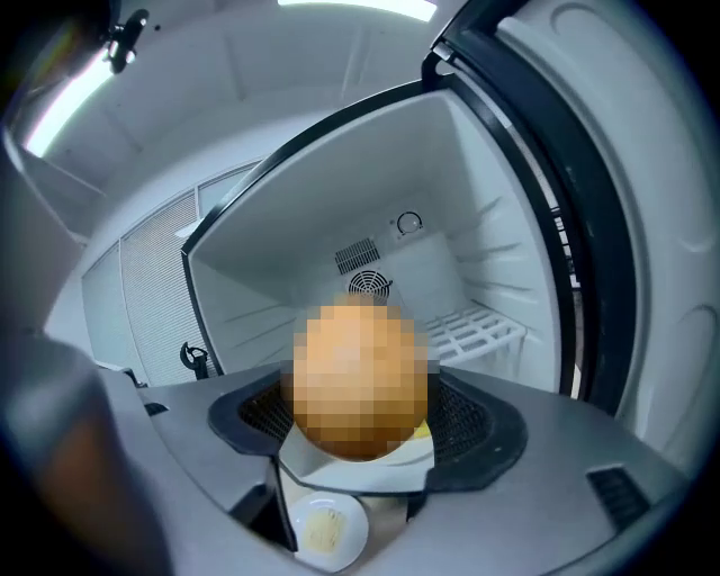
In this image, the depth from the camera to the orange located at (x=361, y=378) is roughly 6 centimetres.
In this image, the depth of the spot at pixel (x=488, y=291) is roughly 19 centimetres.
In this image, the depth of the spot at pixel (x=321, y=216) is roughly 24 centimetres.
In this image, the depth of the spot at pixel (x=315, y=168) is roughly 15 centimetres.
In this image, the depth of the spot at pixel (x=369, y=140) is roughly 13 centimetres.
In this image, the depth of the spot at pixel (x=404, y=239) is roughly 30 centimetres.
